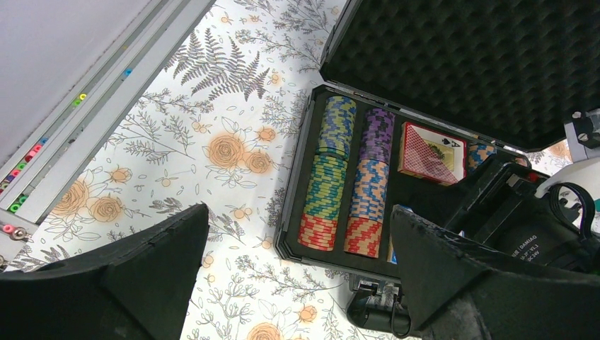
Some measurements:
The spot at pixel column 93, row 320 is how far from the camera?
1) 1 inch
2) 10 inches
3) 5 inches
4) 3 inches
4
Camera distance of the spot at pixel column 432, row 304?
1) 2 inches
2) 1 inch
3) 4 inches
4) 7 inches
3
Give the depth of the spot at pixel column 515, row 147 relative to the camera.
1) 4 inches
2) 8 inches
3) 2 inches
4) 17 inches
4
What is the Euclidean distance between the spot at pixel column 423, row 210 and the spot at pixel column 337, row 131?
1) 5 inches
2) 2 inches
1
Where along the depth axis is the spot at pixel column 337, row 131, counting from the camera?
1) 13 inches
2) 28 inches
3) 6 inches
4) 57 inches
1
